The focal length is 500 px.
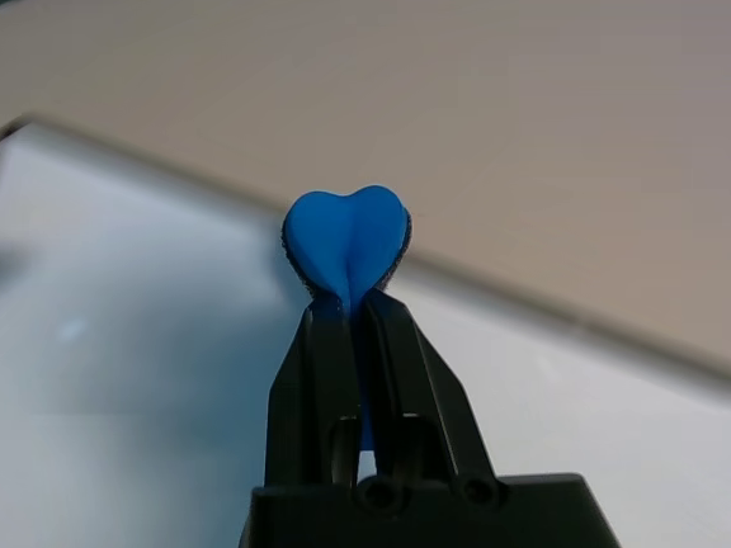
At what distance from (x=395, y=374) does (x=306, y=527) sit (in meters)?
0.036

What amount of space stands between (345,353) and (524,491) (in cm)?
4.0

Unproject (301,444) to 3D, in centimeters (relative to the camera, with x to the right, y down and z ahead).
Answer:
(-1.0, 2.7, 7.8)

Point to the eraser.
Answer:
(347, 236)

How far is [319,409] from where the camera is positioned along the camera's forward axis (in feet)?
0.269

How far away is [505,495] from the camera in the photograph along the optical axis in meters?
0.068

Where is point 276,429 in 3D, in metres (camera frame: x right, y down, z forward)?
(-0.015, 0.026, 0.084)

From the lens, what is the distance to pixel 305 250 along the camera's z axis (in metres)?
0.137

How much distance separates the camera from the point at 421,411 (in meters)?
0.085

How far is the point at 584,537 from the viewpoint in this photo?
2.51 inches

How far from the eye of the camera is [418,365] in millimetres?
96

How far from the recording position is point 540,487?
70mm

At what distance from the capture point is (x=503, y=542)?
0.200 ft
